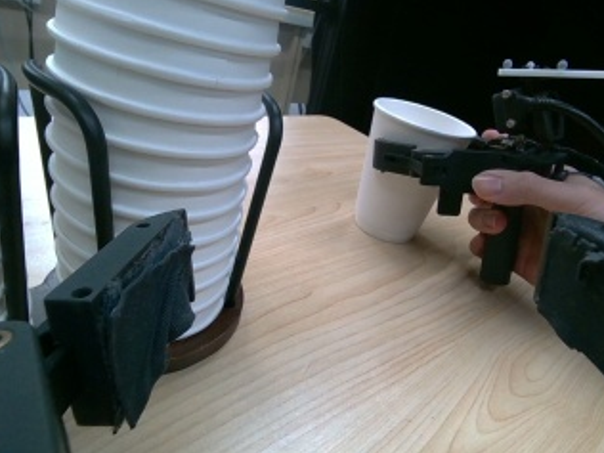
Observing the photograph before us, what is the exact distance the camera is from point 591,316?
81 millimetres

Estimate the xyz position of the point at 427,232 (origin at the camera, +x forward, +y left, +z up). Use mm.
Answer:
(408, -125, -6)

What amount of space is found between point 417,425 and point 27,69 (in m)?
0.235

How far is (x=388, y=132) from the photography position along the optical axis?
32.7 centimetres

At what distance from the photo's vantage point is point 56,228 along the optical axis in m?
0.193

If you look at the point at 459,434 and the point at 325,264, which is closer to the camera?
the point at 459,434

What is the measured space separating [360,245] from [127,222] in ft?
0.731

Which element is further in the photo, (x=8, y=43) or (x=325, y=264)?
(x=8, y=43)

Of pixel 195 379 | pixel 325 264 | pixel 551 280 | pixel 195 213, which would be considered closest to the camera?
pixel 551 280

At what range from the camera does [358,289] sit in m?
0.303

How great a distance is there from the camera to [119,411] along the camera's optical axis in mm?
74

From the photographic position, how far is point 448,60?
1264mm

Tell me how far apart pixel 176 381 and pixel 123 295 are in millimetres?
152

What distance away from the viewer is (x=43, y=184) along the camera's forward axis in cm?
33.2

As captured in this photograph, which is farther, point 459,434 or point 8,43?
point 8,43

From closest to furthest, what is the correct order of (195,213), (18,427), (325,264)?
1. (18,427)
2. (195,213)
3. (325,264)

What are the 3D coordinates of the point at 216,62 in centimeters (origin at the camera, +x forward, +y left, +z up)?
(14.9, 3.0, 5.9)

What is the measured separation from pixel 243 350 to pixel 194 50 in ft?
0.515

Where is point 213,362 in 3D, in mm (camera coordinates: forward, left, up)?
(222, 46, -72)

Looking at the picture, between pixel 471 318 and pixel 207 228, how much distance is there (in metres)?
0.213

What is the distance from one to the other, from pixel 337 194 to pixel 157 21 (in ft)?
1.036

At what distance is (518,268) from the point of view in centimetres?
31.8

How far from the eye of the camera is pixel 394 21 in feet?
4.544
